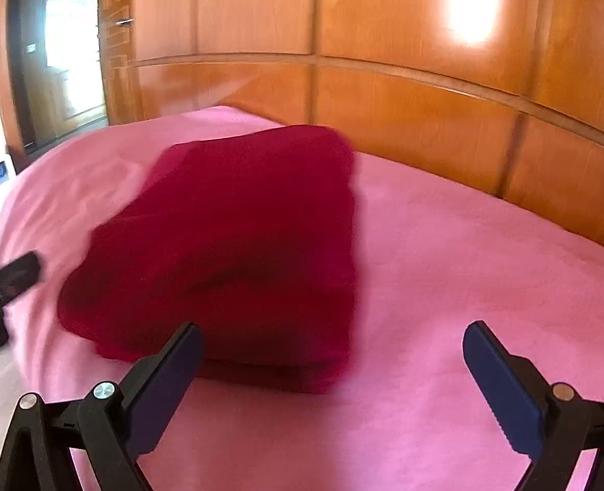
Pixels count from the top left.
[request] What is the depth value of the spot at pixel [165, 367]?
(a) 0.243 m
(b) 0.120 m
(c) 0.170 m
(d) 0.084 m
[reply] (d)
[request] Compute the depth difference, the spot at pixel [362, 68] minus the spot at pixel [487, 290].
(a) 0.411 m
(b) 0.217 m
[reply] (b)
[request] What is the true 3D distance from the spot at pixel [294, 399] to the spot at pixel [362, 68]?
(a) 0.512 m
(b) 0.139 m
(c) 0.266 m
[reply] (a)
